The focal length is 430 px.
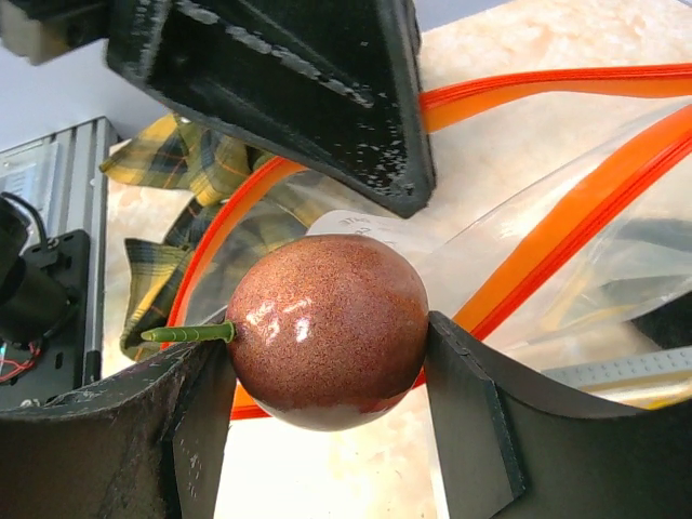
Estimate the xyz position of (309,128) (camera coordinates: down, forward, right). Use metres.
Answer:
(-0.035, 0.109, -0.009)

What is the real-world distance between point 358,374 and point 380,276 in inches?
1.08

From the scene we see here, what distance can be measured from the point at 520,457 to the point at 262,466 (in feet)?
0.865

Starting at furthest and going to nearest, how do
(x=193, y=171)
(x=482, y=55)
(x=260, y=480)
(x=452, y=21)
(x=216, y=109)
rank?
1. (x=452, y=21)
2. (x=482, y=55)
3. (x=193, y=171)
4. (x=260, y=480)
5. (x=216, y=109)

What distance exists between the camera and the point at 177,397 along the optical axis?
0.287 ft

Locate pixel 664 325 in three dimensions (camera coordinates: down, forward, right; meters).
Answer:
(0.038, 0.253, 0.192)

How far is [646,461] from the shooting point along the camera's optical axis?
0.047 meters

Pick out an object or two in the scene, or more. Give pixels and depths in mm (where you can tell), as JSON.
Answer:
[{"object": "brown fruit", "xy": [324, 324], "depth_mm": 108}, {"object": "bag", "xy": [606, 249]}, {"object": "zipper", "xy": [541, 260]}]

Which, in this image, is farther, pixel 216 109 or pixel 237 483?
pixel 237 483

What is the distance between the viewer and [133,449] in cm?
6.8

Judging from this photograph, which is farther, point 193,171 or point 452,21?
point 452,21

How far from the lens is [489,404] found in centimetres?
8.6

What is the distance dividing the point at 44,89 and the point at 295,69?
0.596 metres

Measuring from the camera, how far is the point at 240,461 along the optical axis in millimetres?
300

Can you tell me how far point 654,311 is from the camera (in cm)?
25.7

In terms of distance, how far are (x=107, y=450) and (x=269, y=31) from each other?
8.6cm

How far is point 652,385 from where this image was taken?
0.707 feet

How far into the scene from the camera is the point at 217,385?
0.380ft
